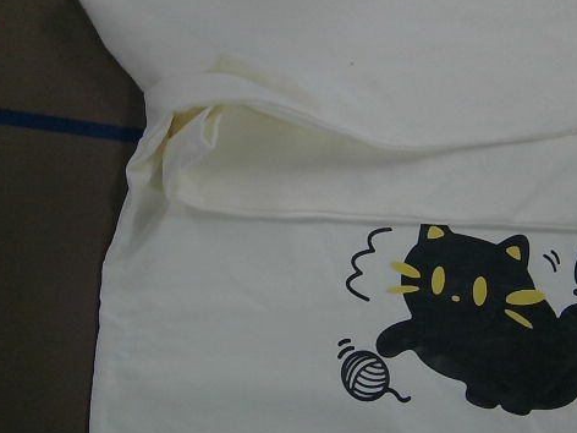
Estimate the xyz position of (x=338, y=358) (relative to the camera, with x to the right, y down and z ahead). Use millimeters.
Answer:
(31, 88, 349)

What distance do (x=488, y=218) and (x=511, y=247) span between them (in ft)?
0.086

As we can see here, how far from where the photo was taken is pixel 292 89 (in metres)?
0.376

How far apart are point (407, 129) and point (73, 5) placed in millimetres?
234

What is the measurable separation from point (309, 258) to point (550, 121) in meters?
0.219

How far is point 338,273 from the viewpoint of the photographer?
362 millimetres

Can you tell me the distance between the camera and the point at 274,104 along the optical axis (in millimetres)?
347

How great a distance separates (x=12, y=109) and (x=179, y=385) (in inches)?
7.57

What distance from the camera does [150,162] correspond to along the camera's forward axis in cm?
35.2

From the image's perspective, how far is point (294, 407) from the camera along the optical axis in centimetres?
33.6

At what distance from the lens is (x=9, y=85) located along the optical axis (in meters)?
0.348

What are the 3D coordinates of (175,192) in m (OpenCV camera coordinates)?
(-0.069, -0.015, 0.351)

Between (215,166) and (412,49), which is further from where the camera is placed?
(412,49)

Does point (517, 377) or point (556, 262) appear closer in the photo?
point (517, 377)

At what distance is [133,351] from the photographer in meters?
0.326

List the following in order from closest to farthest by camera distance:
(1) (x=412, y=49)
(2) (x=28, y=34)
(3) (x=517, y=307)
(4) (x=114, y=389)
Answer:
(4) (x=114, y=389) → (2) (x=28, y=34) → (3) (x=517, y=307) → (1) (x=412, y=49)

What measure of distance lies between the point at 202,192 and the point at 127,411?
0.441 feet

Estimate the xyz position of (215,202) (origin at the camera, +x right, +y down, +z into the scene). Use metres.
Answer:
(-0.045, -0.009, 0.355)

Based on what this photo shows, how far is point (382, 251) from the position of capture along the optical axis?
1.221 feet

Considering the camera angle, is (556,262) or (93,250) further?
(556,262)

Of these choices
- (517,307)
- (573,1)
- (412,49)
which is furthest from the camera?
(573,1)

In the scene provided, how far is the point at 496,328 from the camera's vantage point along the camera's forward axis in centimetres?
37.7

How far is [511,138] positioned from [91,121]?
0.949 ft
